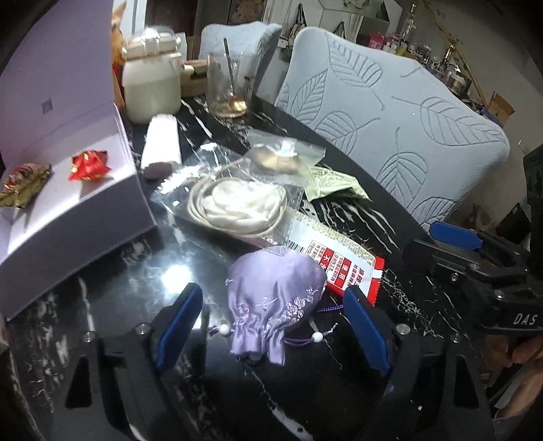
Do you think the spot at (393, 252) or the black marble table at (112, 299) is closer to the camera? the black marble table at (112, 299)
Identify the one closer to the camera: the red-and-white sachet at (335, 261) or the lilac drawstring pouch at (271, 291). the lilac drawstring pouch
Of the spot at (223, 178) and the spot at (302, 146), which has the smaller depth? the spot at (223, 178)
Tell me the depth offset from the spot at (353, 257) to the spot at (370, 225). 4.5 cm
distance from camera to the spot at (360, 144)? 31.7 cm
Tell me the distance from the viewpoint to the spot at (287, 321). 10.4 cm
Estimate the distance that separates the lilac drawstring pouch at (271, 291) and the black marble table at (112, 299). 12.0 cm
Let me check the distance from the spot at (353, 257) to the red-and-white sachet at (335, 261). 1.9 cm
